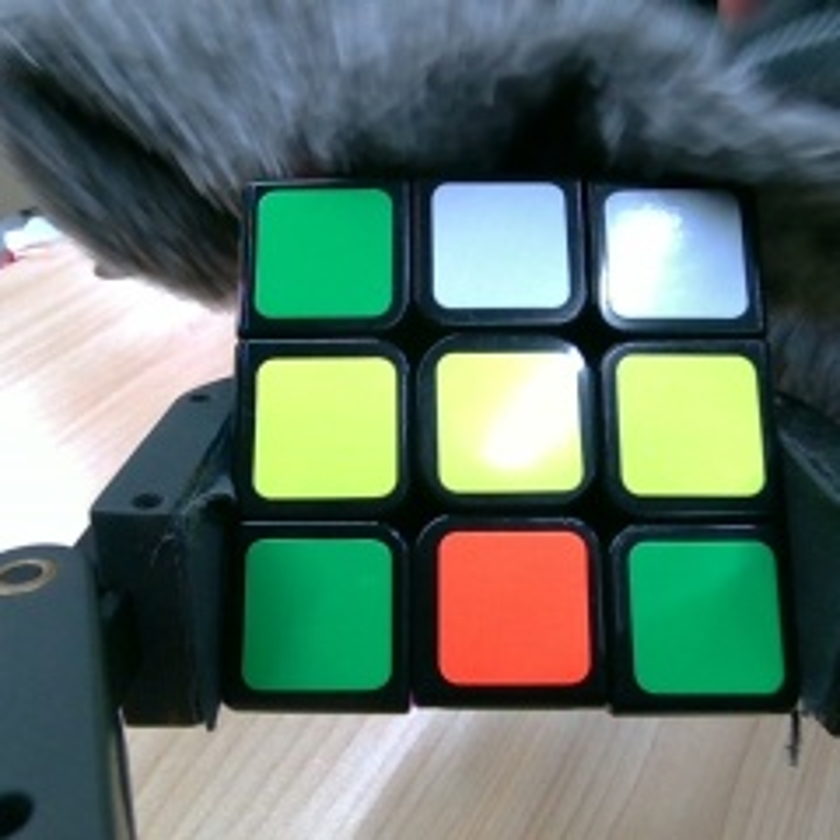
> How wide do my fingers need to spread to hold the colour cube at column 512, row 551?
6.0 cm
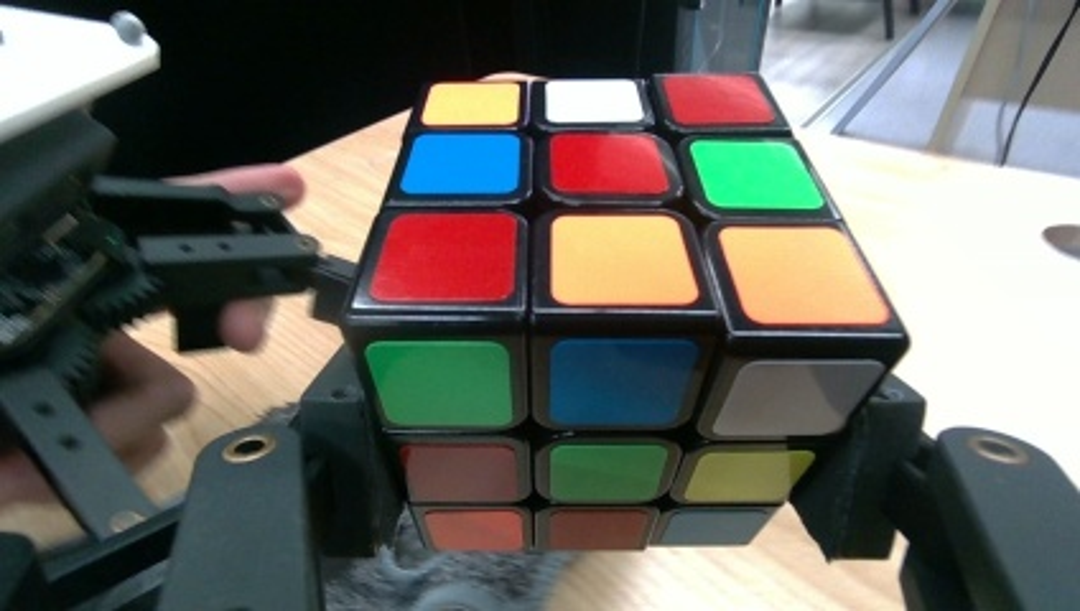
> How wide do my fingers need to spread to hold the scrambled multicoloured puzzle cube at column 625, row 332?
6.0 cm
